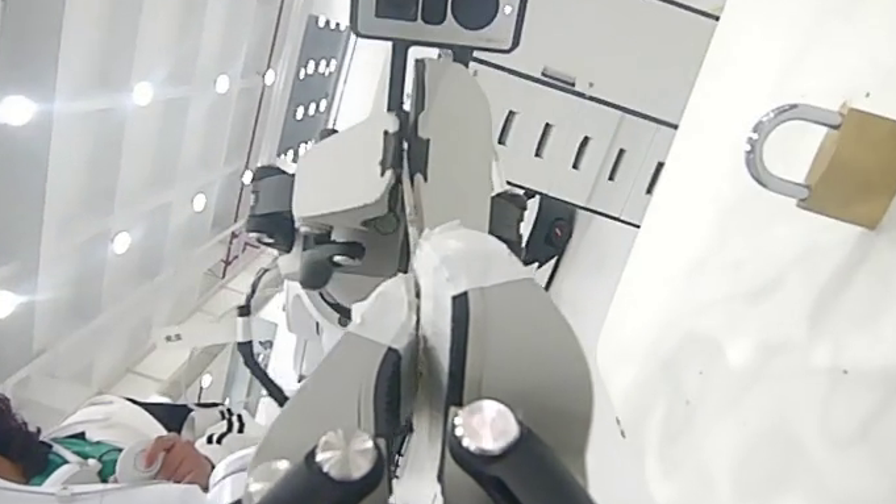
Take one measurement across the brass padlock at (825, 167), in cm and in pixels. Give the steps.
Actual span ≈ 4.6 cm
Edge pixels: (811, 213), (845, 106)
Apparent span = √((845 − 811)² + (213 − 106)²) = 112 px
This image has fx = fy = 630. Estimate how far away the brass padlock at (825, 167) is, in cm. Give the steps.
Depth = focal length × actual span / apparent span = 630 × 4.6 / 112 = 25.9 cm
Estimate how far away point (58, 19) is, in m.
3.91
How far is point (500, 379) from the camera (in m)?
0.10
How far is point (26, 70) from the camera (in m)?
3.96
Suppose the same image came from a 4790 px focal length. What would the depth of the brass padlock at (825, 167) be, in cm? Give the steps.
Depth = focal length × actual span / apparent span = 4790 × 4.6 / 112 = 196.7 cm
